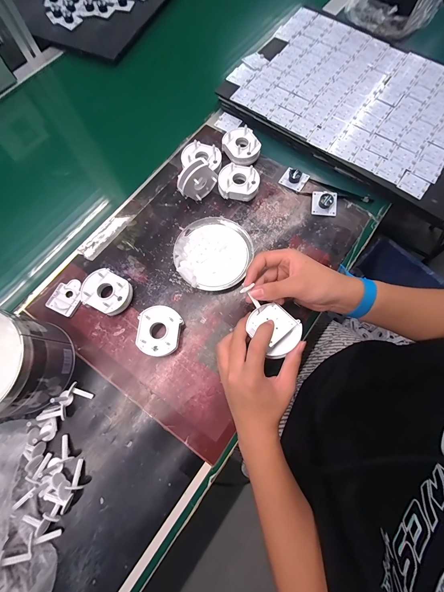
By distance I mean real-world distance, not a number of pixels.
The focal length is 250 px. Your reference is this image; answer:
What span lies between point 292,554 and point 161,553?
0.517 ft

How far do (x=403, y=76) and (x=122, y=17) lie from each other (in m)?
0.66

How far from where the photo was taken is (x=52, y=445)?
0.34m

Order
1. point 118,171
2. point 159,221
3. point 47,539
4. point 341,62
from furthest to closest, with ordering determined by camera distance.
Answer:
1. point 118,171
2. point 341,62
3. point 159,221
4. point 47,539

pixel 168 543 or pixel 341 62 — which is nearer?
pixel 168 543

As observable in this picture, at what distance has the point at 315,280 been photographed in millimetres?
313

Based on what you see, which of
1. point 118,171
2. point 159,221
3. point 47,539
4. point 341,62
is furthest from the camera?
point 118,171

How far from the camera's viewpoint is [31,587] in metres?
0.28

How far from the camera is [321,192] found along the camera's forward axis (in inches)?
17.46

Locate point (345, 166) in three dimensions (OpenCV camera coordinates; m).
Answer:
(0.221, -0.233, 0.450)

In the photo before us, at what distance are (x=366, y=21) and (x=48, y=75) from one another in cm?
76.8

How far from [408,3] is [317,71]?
0.28 meters

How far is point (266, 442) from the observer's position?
30.1 cm

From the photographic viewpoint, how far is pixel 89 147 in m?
0.83

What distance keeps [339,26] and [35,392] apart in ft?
3.00

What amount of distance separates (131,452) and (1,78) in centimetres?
76.3

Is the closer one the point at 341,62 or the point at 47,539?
the point at 47,539

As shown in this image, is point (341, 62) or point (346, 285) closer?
point (346, 285)

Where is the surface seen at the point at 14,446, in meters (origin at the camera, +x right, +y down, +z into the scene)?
(-0.274, 0.198, 0.330)

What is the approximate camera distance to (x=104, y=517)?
316 mm

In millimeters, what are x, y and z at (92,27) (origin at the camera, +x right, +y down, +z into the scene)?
(-304, -633, 590)

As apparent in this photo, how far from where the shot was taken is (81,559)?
0.30 m

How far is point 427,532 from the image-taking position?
0.21 m
